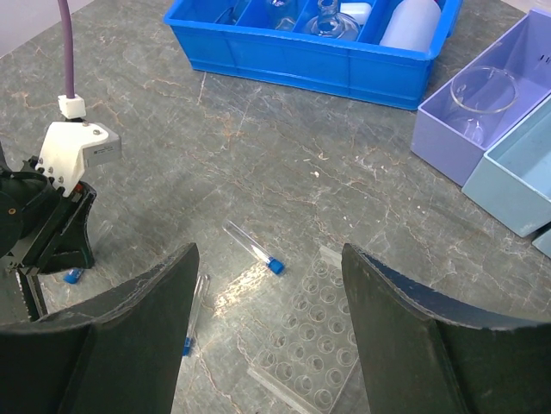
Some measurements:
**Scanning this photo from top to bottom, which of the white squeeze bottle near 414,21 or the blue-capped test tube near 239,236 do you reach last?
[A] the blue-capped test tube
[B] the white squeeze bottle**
A

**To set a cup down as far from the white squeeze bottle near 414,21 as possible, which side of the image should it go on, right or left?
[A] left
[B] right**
A

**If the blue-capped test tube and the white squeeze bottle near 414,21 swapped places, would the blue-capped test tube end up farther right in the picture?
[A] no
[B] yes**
B

